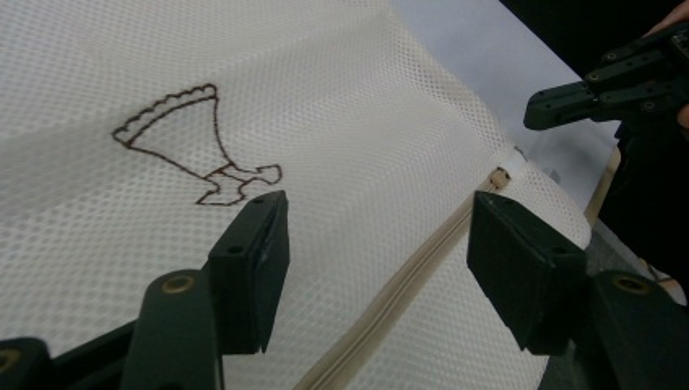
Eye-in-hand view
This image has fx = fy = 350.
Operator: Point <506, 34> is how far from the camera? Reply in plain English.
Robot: The distance between the camera and point <506, 34> comes out to 0.366 meters.
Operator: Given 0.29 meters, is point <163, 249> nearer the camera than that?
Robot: Yes
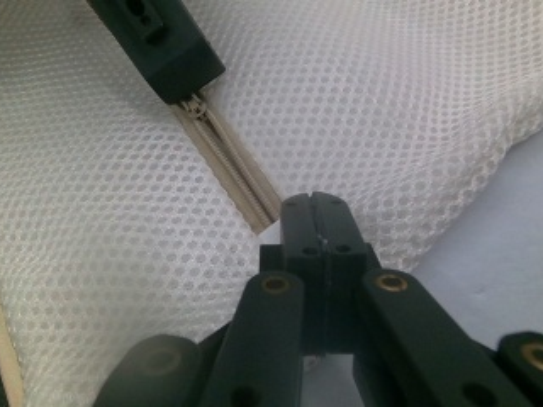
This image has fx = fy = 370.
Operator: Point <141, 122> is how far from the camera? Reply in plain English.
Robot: The distance between the camera and point <141, 122> comes out to 0.138 meters.
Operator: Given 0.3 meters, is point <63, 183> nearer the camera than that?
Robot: Yes
